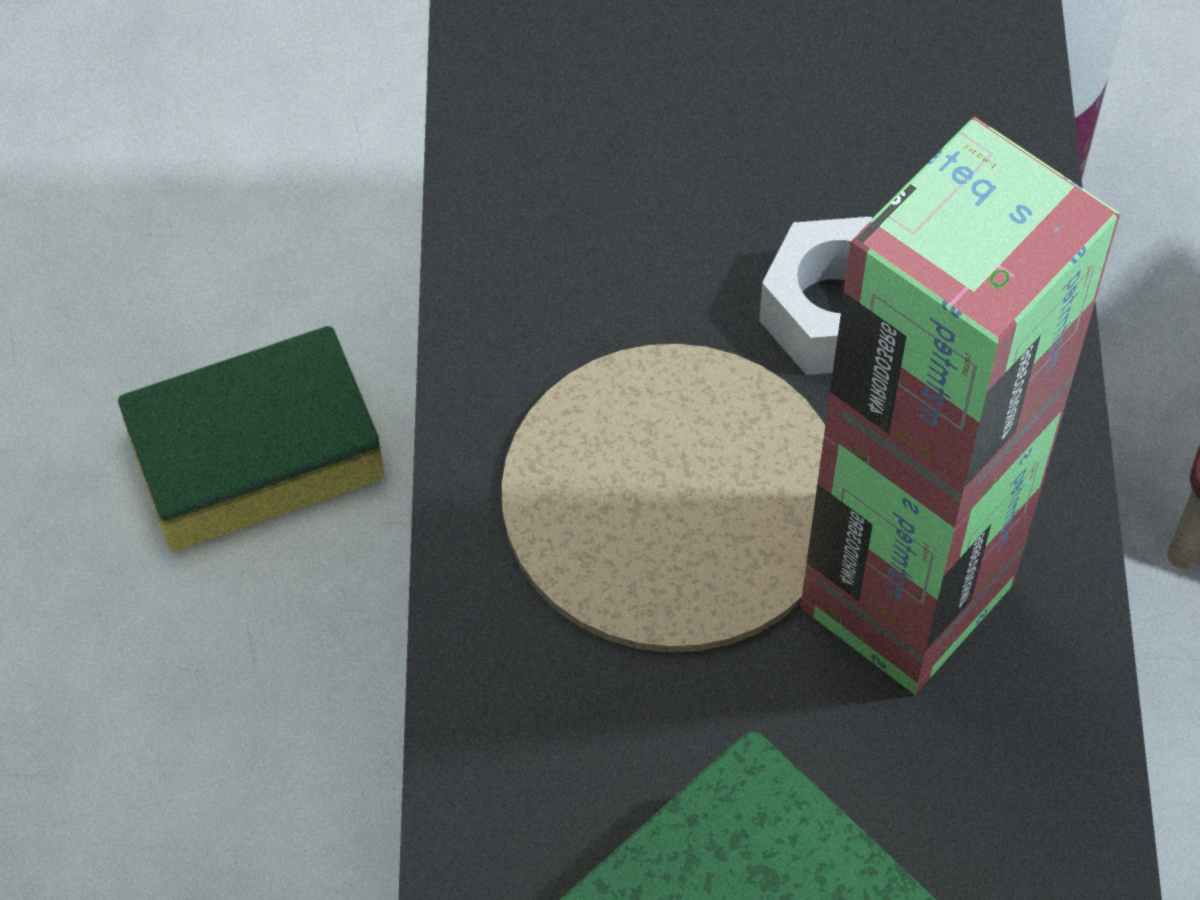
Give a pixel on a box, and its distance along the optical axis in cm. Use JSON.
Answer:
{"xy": [948, 396], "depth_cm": 59.1}

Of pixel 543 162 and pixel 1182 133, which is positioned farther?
pixel 1182 133

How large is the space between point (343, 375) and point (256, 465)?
0.166ft

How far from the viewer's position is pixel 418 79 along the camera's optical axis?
1156 millimetres

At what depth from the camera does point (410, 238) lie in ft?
3.662

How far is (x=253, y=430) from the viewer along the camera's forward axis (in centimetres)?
103.5

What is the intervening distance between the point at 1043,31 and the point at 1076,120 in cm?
14.2

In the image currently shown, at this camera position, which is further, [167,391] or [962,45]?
[167,391]

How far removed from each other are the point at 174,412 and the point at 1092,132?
36.3cm

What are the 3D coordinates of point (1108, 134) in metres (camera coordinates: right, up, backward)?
(0.215, 0.133, -1.141)

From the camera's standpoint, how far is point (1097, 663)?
2.364 ft

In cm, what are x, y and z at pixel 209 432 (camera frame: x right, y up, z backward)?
(-15.0, 0.7, -103.4)

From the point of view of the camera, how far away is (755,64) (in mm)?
819

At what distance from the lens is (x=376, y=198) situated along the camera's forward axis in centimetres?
112.6

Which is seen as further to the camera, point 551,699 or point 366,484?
point 366,484

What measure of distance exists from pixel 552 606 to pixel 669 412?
67 millimetres

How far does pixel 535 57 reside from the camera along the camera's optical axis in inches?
32.32

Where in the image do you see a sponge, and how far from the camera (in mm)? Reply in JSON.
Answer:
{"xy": [252, 437], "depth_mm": 1033}

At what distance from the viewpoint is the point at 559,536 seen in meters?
0.735
